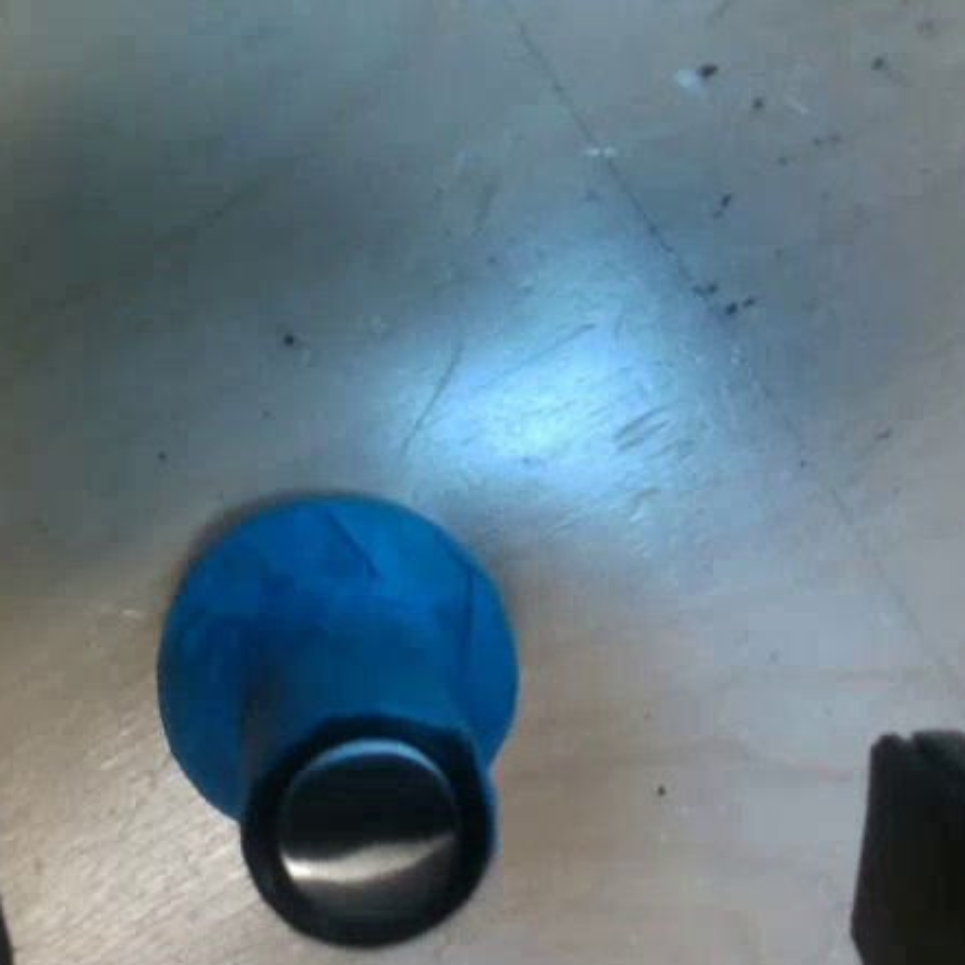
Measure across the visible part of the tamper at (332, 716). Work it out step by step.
True span ≈ 5.0 cm
Endpoints: (159, 690), (503, 742)
Apparent span = √((503 − 159)² + (742 − 690)²) = 348 px
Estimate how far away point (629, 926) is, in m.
0.201
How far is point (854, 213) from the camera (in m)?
0.190
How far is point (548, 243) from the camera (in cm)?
18.6
